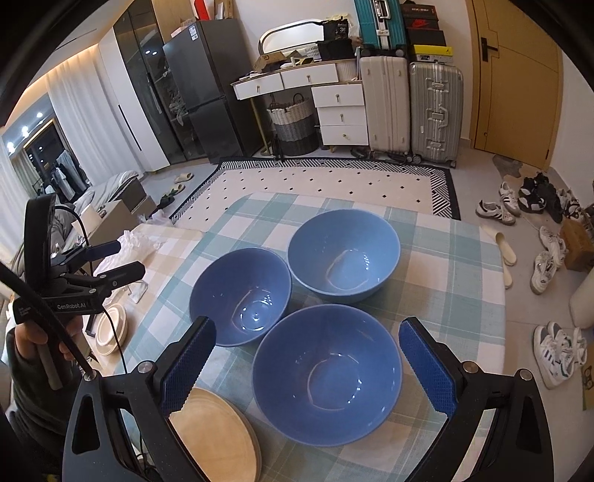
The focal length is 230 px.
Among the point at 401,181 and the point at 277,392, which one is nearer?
the point at 277,392

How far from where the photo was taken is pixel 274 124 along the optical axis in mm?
1789

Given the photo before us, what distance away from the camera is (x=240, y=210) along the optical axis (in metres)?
0.652

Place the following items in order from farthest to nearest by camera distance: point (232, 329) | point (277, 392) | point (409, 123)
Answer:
1. point (409, 123)
2. point (232, 329)
3. point (277, 392)

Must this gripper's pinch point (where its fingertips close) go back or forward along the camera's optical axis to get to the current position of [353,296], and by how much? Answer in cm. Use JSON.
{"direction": "forward", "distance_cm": 18.3}

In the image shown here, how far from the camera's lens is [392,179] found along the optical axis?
4.749ft

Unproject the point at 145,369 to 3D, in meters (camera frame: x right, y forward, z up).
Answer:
(-0.061, 0.061, -0.043)

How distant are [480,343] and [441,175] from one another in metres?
1.521

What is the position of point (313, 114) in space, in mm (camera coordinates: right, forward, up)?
(56, 1794, 1280)

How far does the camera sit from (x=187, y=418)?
0.957ft

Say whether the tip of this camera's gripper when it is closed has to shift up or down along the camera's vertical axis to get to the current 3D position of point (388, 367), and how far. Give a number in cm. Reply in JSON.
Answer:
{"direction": "down", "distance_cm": 10.3}

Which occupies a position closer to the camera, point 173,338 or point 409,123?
point 173,338

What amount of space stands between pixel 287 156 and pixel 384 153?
2.910 ft

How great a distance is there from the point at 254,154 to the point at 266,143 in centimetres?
18.5

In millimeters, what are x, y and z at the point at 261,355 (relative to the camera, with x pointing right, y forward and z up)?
(-59, 276, -131)

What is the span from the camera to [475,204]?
3.815 ft

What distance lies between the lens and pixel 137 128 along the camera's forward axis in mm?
2234

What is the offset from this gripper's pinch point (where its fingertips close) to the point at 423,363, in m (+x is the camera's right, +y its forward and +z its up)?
(0.050, -0.047, -0.011)

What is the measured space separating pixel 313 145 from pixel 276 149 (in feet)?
1.182

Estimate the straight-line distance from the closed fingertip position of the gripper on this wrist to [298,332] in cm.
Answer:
19.5

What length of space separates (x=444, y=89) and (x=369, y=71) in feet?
1.768

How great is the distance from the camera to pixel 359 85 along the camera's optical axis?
1258 mm

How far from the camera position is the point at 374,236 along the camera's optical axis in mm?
398

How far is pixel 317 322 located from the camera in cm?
31.2

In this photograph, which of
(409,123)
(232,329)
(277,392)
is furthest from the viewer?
(409,123)

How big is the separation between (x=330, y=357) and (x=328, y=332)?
44 millimetres
